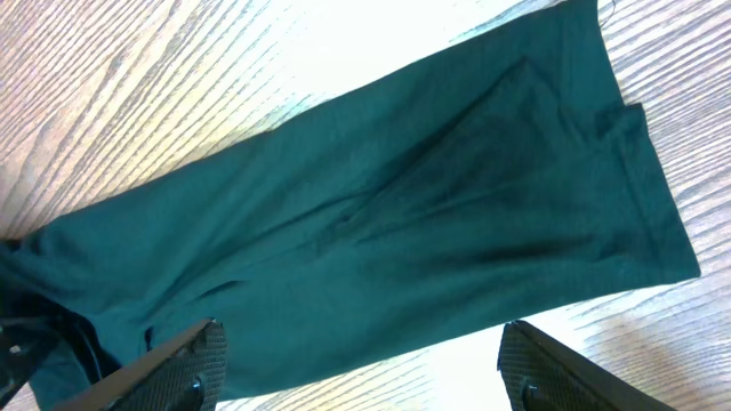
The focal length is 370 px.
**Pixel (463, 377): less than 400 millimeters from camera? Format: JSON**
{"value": true}

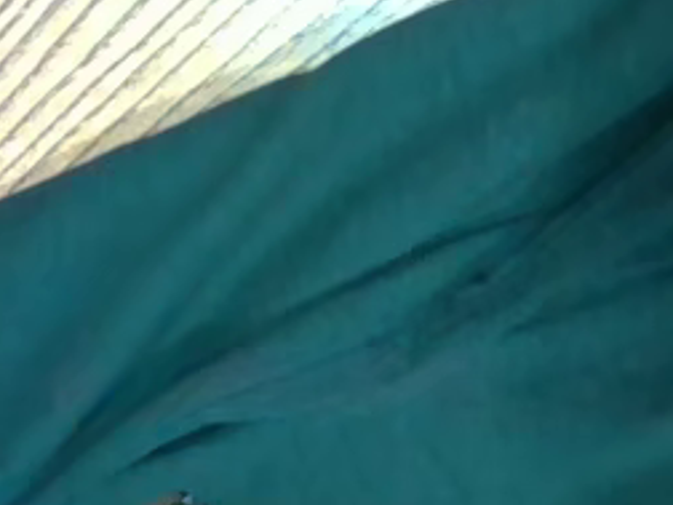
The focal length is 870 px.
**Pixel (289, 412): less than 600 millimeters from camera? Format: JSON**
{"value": true}

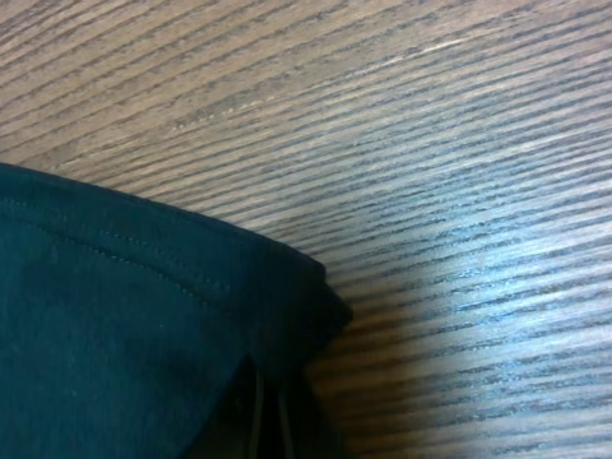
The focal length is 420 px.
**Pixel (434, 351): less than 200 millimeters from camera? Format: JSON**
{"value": true}

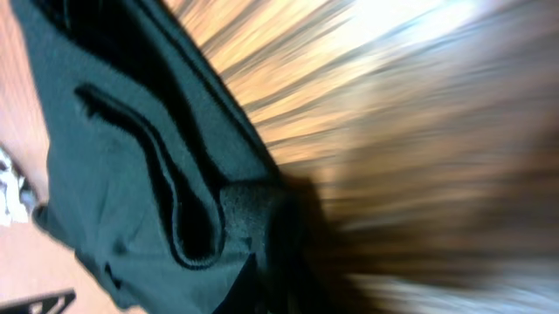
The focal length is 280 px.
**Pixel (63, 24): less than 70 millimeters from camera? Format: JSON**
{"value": false}

